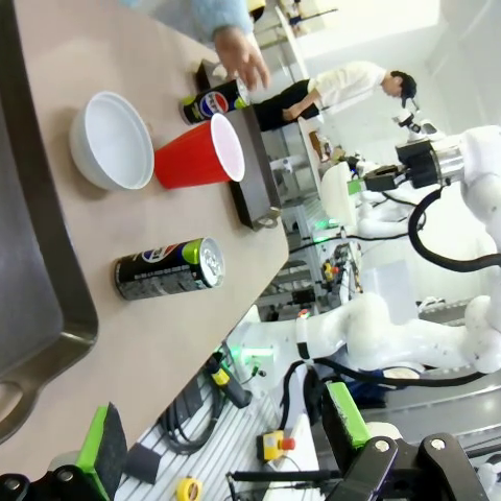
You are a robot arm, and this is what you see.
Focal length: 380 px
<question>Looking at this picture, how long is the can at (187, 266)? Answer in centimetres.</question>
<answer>I'd say 12.6 centimetres.</answer>
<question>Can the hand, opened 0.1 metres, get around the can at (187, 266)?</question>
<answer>Yes</answer>
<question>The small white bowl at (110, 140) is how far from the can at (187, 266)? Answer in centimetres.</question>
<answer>I get 19.2 centimetres.</answer>
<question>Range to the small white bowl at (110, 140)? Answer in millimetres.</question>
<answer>Approximately 441 millimetres.</answer>
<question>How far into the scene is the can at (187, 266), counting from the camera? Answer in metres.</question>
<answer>The can at (187, 266) sits about 0.377 metres away.</answer>
